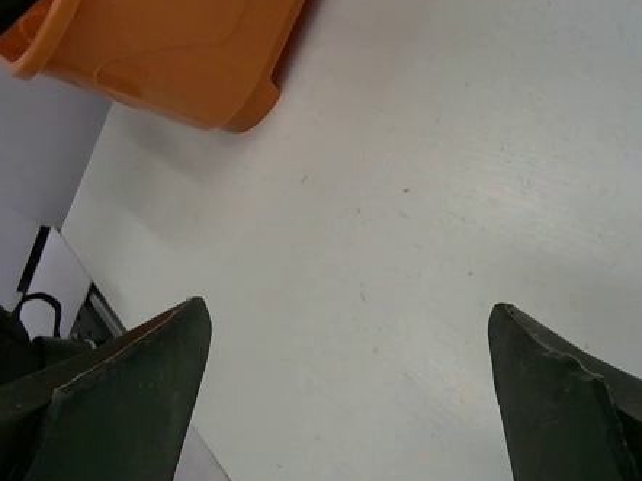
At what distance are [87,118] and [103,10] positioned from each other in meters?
0.470

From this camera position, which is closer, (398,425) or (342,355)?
(398,425)

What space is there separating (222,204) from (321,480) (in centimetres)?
24.8

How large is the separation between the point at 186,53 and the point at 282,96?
0.276ft

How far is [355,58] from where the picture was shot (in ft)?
1.323

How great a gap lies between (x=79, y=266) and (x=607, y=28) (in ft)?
2.022

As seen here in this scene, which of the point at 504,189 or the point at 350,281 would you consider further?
the point at 350,281

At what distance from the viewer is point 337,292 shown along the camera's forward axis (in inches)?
13.95

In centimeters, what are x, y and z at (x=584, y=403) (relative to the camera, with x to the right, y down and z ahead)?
(4.0, 2.5, 8.3)

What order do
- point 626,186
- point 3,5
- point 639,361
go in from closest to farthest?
point 639,361 → point 626,186 → point 3,5

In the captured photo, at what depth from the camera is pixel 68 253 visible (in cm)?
73.0

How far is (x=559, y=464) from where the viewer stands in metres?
0.093

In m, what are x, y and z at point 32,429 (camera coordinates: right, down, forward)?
(-0.036, 0.024, 0.074)

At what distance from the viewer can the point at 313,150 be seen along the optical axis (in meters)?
0.413

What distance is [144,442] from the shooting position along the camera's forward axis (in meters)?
0.109

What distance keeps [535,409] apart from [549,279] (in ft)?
0.518

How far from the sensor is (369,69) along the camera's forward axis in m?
0.388

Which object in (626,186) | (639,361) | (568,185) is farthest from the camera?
(568,185)

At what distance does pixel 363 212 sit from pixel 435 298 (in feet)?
0.269

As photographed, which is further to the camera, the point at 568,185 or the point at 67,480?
the point at 568,185

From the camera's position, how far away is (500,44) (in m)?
0.308

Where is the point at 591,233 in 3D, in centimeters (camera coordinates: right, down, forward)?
(12.0, -0.3, 24.1)

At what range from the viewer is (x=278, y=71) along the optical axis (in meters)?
0.477
